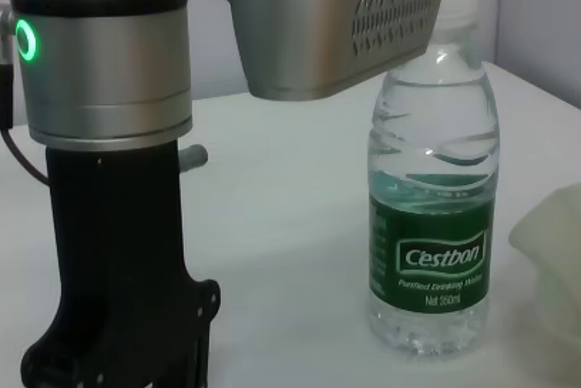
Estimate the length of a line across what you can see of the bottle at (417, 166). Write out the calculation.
Real size ≈ 5.8 cm
Endpoints: (368, 166), (497, 166)
Apparent size = 497 - 368 = 129 px
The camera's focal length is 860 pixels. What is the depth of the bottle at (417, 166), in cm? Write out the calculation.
Depth = focal length × real size / apparent size = 860 × 5.8 / 129 = 38.7 cm
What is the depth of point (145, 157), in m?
0.283
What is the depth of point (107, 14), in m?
0.258
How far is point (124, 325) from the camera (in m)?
0.300
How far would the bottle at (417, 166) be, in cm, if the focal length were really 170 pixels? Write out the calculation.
Depth = focal length × real size / apparent size = 170 × 5.8 / 129 = 7.6 cm
